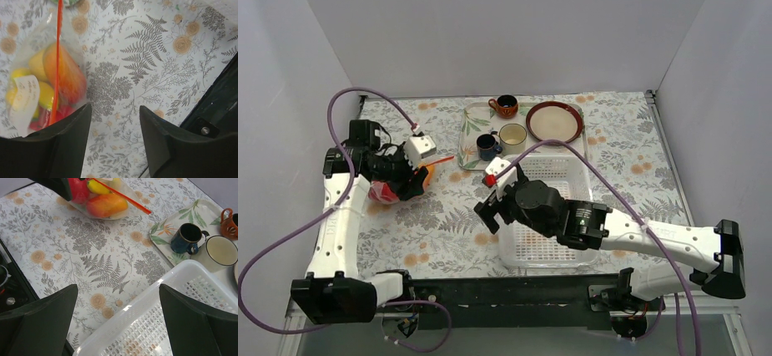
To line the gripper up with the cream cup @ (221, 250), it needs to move 27.7 cm right.
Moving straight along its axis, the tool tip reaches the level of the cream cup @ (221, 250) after 20.9 cm.
